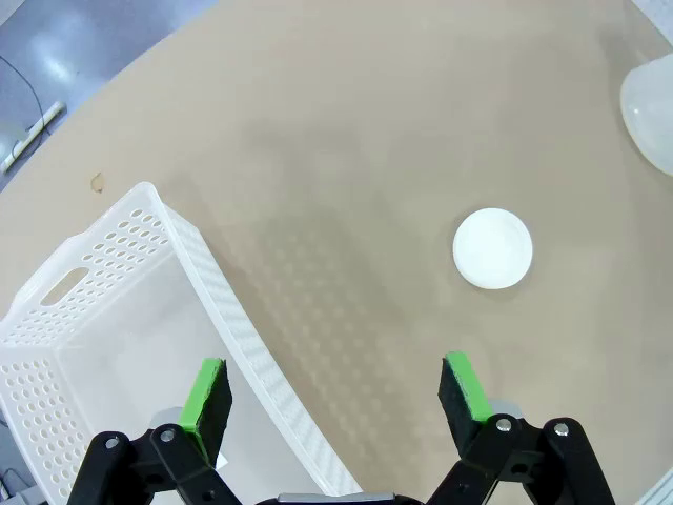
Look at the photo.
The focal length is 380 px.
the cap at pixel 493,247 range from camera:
23.4 centimeters
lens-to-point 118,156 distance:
28.2 centimeters
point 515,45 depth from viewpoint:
25.9 centimeters
